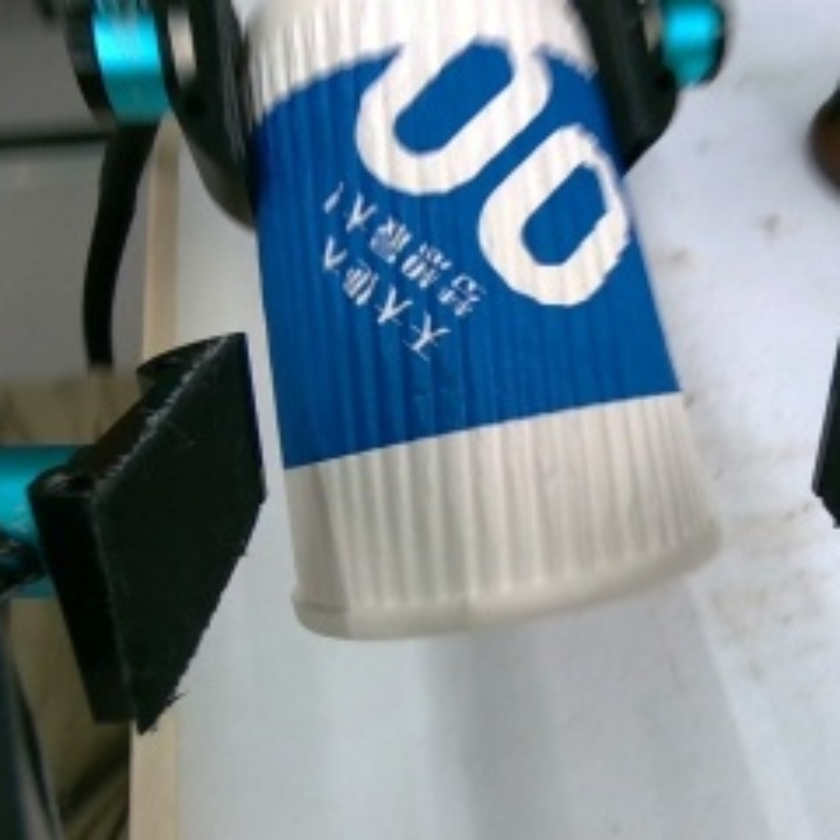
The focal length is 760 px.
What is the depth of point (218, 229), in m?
0.335
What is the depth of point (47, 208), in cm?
132.1
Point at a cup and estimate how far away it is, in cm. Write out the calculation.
Pixel: (474, 351)
Edges: (266, 327), (648, 286)
Span in the image = sqrt((648 - 266)^2 + (327 - 286)^2) = 384 px
Actual span ≈ 5.6 cm
Distance from the camera = focal length * actual span / span in the image = 760 * 5.6 / 384 = 11.1 cm
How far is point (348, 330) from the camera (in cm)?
10.6
